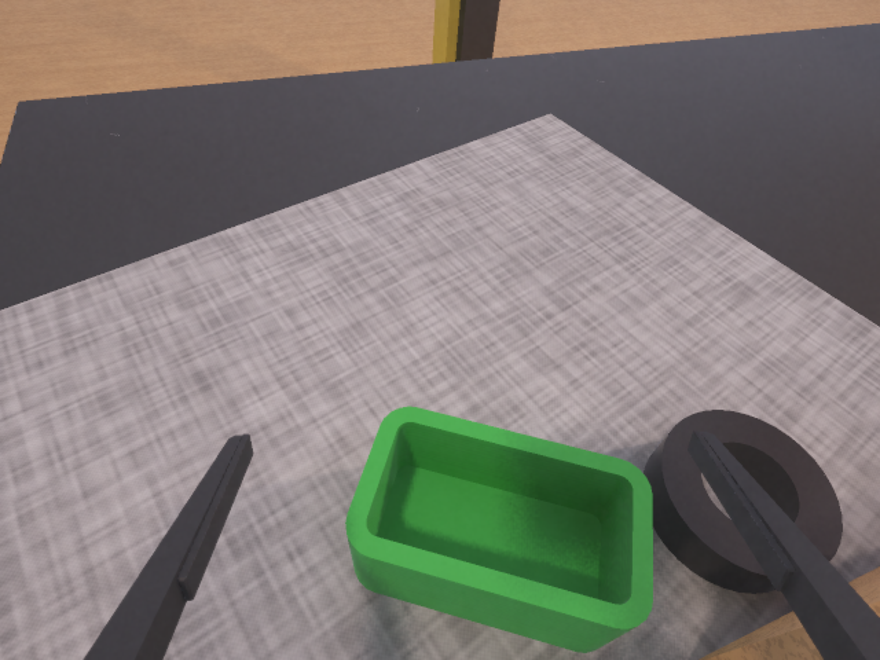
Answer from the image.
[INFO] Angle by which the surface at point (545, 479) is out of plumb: 0°
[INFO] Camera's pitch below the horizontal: 51°
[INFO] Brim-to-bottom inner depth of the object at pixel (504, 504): 3 centimetres
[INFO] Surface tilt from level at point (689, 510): 0°
